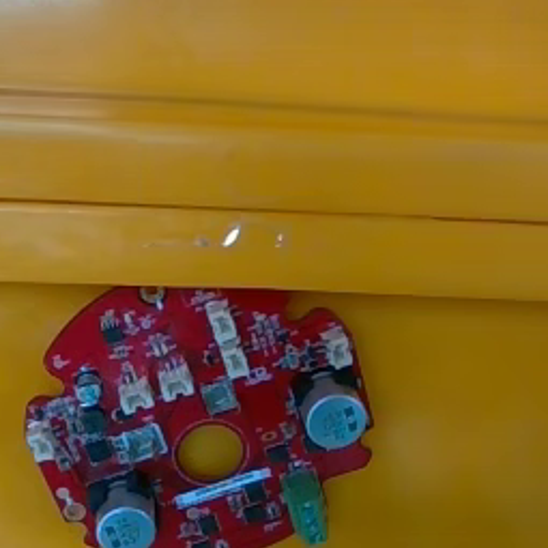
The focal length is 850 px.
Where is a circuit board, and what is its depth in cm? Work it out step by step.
Position in the image: (132, 379)
Endpoints: (26, 421), (361, 430)
Size in pixels = √((361 - 26)² + (430 - 421)²) = 335 px
Physical size ≈ 8.8 cm
Depth = focal length · physical size / size in pixels = 850 · 8.8 / 335 = 22.3 cm
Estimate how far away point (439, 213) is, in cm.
16.1
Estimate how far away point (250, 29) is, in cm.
20.9
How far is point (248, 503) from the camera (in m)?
0.244
